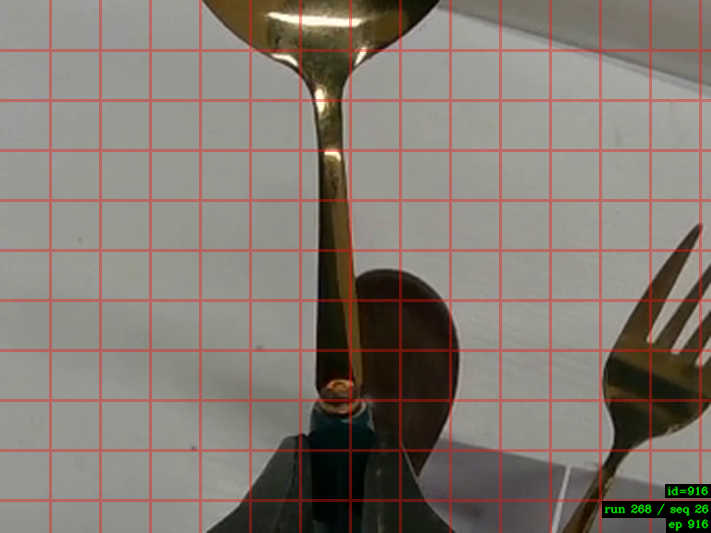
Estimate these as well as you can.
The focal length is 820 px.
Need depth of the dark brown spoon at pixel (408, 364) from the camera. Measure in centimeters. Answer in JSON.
{"value_cm": 18.8}
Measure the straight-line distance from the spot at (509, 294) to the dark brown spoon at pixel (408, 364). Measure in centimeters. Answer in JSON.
{"value_cm": 12.5}
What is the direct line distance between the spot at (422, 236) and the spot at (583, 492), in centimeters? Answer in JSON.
{"value_cm": 13.8}
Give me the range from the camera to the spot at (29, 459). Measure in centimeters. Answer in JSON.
{"value_cm": 26.6}
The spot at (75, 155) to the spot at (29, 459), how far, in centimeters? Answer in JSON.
{"value_cm": 11.4}
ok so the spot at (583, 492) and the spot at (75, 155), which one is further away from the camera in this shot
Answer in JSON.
{"value": "spot at (75, 155)"}
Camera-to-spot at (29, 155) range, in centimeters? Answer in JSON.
{"value_cm": 30.9}
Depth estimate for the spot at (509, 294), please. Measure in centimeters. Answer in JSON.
{"value_cm": 30.4}
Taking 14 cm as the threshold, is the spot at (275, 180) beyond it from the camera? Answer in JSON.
{"value": true}
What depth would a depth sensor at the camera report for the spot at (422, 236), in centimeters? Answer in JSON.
{"value_cm": 31.0}
